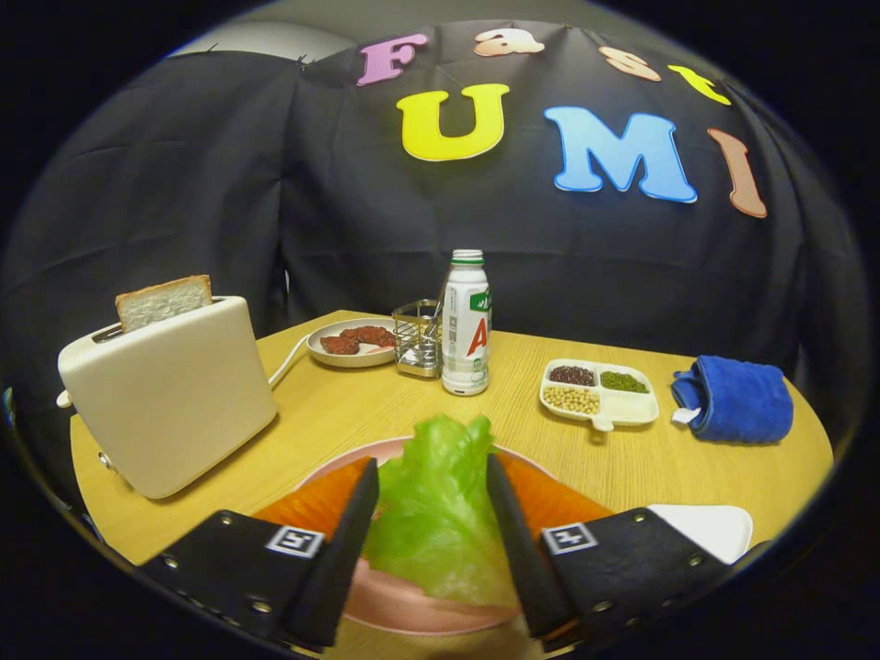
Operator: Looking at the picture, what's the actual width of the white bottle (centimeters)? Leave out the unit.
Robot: 5.7
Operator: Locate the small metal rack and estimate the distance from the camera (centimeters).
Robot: (x=418, y=337), 40.1 centimetres
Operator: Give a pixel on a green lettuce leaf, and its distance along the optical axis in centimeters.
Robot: (x=437, y=514), 11.3 centimetres
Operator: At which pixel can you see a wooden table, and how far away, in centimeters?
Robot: (x=354, y=413), 32.9 centimetres
